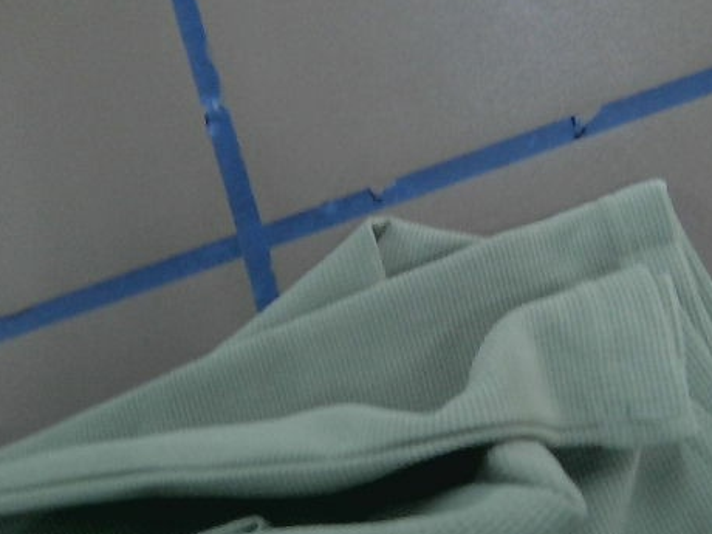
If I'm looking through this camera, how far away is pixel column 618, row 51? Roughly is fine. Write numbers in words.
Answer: Twenty-six centimetres.
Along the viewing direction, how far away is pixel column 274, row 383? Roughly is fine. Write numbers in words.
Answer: Twenty-four centimetres.
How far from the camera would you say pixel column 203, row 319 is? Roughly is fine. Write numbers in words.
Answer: Twenty-six centimetres.
